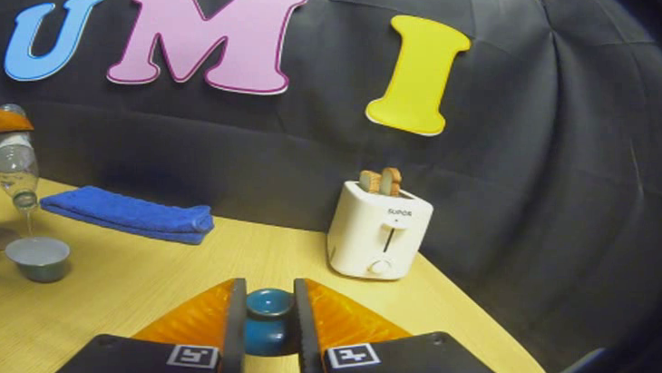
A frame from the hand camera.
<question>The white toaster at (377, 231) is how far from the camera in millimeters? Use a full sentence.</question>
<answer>The white toaster at (377, 231) sits 398 mm from the camera.</answer>
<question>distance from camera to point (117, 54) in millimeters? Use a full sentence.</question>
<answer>In camera coordinates, point (117, 54) has a depth of 430 mm.</answer>
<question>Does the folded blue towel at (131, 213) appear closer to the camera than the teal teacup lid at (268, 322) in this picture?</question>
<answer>No.</answer>
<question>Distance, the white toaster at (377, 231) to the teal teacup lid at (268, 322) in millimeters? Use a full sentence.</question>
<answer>The segment joining the white toaster at (377, 231) and the teal teacup lid at (268, 322) has a length of 297 mm.</answer>
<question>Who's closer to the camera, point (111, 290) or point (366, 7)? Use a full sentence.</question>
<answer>Depth-wise, of point (111, 290) and point (366, 7), the nearer is point (111, 290).</answer>
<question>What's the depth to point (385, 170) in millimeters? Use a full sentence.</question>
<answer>Relative to the camera, point (385, 170) sits at a depth of 483 mm.</answer>
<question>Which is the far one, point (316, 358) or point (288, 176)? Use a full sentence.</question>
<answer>Of point (316, 358) and point (288, 176), the more distant from the viewpoint is point (288, 176).</answer>
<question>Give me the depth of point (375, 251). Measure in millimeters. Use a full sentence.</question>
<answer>In camera coordinates, point (375, 251) has a depth of 408 mm.</answer>
